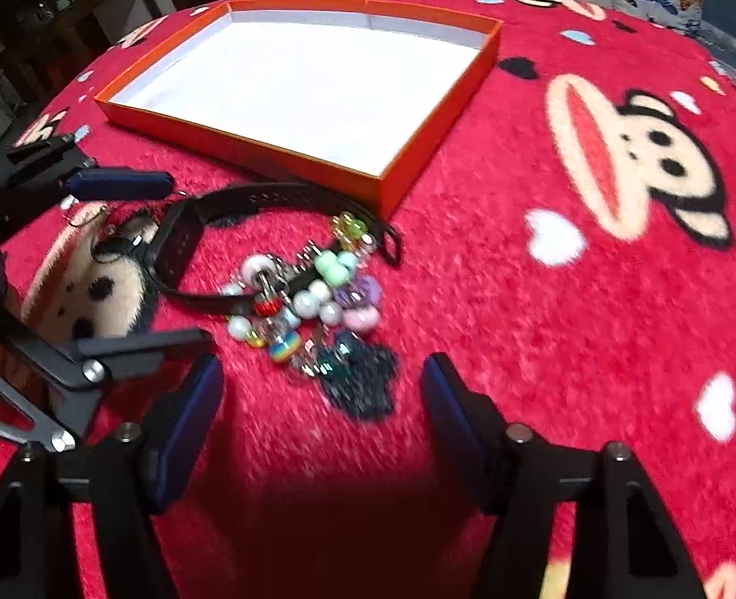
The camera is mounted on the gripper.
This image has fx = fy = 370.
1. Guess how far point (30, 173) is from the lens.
0.111m
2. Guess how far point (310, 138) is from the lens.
0.196m
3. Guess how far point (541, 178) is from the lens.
0.170m
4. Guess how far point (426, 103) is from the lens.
0.199m
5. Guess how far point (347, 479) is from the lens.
0.118m
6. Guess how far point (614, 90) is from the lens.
0.195m
